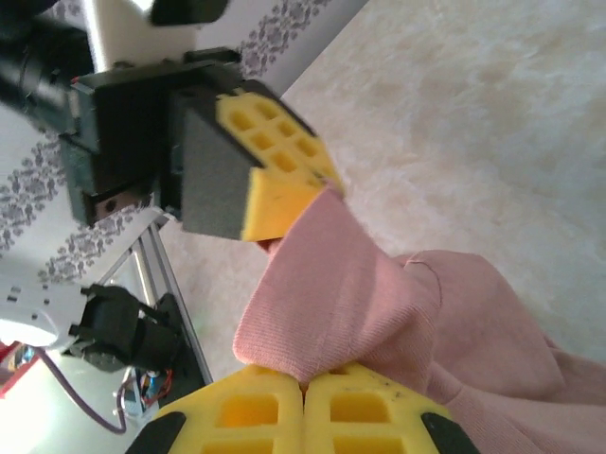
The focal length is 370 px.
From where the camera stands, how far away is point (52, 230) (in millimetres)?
668

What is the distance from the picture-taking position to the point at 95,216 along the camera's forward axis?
156 mm

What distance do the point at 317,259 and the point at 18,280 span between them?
16.75 inches

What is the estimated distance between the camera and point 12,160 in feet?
1.92

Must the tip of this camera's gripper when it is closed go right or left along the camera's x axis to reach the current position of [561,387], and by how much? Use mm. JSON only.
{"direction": "right", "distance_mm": 165}

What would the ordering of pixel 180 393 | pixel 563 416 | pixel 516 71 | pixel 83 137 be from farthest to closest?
pixel 180 393
pixel 516 71
pixel 563 416
pixel 83 137

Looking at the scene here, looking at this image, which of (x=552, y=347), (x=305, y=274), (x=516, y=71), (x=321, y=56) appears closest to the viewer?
(x=305, y=274)

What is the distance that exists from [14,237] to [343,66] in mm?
641

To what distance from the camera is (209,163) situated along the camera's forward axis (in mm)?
142

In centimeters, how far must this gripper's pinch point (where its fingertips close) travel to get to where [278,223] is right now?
6.8

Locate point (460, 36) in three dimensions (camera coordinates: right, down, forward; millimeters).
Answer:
(211, -262, 495)

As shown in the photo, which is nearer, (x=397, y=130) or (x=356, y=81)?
(x=397, y=130)

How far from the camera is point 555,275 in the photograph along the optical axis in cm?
29.9

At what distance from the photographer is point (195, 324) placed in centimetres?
52.4

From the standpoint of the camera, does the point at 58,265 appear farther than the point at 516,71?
Yes

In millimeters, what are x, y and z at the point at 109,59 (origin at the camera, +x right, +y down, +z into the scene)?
(-74, -66, 141)

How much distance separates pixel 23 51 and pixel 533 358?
0.33 m

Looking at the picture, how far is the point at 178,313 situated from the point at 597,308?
0.49 meters

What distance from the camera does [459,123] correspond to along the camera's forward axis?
42.8 centimetres

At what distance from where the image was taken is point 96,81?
126 millimetres

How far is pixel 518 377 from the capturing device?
0.764ft

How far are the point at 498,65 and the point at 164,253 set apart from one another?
585 millimetres

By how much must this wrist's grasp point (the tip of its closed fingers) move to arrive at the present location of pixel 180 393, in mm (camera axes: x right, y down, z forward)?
(-157, 172, 378)

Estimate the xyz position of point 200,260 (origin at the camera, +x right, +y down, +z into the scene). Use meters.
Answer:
(-0.164, 0.047, 0.593)

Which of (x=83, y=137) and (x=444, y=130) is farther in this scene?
(x=444, y=130)

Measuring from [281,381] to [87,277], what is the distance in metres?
0.80

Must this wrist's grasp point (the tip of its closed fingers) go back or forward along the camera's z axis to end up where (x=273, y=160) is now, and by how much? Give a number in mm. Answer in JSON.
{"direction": "forward", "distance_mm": 53}
